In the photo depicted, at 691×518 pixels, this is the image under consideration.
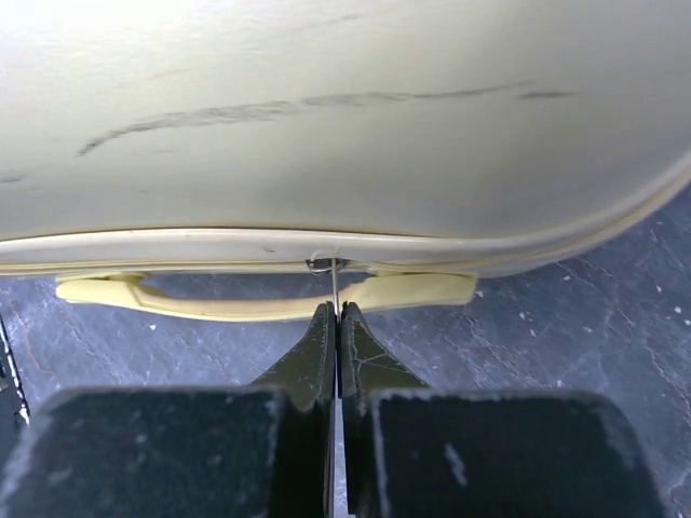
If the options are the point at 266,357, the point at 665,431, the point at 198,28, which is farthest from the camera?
the point at 266,357

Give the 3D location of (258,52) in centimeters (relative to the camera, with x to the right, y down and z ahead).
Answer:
(-1.5, -3.6, 7.2)

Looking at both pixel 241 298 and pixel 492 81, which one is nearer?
pixel 492 81

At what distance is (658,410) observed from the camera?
21.7 centimetres

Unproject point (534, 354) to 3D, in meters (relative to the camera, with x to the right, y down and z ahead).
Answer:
(0.107, 0.053, 0.237)

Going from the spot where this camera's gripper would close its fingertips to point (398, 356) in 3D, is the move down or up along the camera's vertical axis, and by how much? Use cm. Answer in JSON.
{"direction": "down", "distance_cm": 4.2}

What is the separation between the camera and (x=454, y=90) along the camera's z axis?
0.077 m

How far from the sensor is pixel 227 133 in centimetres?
8.7

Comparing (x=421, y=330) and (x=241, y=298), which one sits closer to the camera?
(x=421, y=330)

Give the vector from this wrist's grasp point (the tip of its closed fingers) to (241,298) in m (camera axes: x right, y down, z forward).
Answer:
(-0.069, 0.009, 0.139)

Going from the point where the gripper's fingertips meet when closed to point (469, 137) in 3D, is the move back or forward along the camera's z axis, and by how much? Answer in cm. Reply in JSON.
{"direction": "back", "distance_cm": 6.3}

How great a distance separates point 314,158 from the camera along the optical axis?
92 mm

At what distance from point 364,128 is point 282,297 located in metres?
0.208

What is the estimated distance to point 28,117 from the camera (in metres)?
0.084

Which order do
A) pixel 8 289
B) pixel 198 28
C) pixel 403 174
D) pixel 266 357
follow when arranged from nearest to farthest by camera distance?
1. pixel 198 28
2. pixel 403 174
3. pixel 266 357
4. pixel 8 289

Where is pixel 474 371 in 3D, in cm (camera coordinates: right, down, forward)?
(7.5, 6.5, 24.4)

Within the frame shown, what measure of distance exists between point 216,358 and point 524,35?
0.269m

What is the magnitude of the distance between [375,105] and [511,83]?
25mm

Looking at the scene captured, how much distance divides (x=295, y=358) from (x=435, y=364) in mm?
174

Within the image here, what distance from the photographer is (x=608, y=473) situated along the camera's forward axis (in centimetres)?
3.0

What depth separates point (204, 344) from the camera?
0.956 ft

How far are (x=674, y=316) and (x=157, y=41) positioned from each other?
0.870 feet

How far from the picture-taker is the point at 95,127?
0.285ft

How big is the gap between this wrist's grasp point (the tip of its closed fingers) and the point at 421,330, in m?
0.119

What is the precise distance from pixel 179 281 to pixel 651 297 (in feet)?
0.969

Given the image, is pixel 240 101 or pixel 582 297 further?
pixel 582 297

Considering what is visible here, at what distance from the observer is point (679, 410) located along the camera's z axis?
0.704ft
